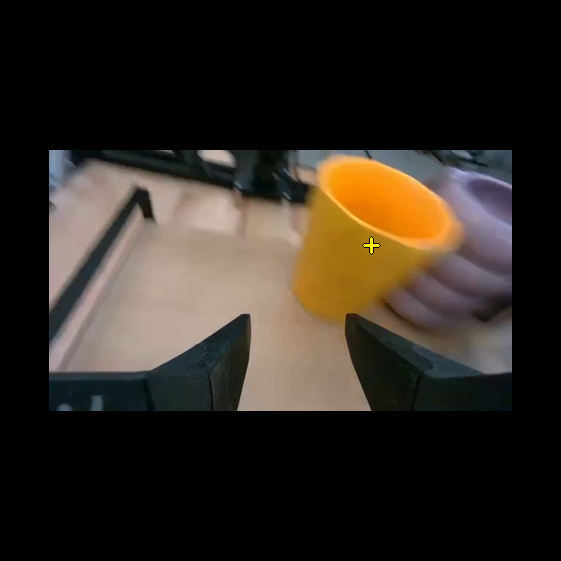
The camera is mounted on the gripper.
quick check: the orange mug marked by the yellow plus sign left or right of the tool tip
right

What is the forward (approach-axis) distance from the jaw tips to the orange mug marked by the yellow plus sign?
29 millimetres

